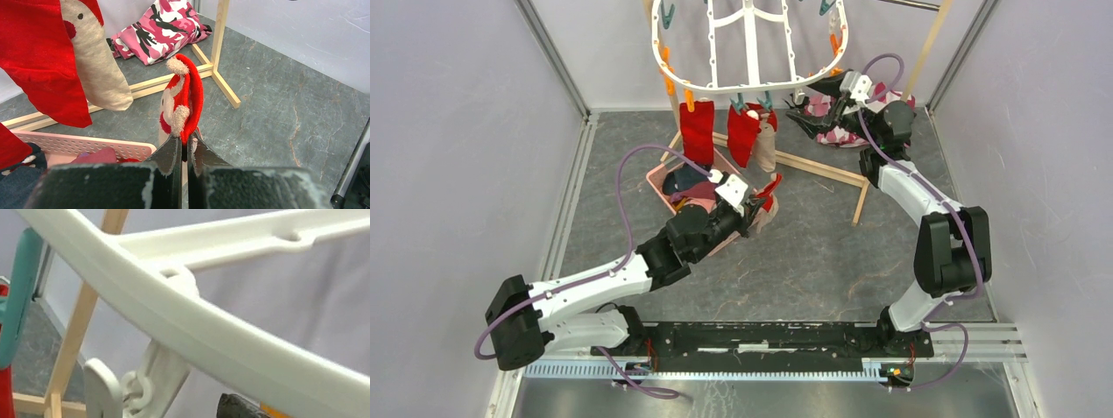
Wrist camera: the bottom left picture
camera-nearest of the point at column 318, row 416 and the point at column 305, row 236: The point at column 318, row 416
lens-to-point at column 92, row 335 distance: 30.6 inches
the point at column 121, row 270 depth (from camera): 4.7 inches
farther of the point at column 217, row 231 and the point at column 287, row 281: The point at column 287, row 281
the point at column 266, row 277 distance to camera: 21.4 inches
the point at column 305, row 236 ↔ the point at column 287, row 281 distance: 14.3 inches
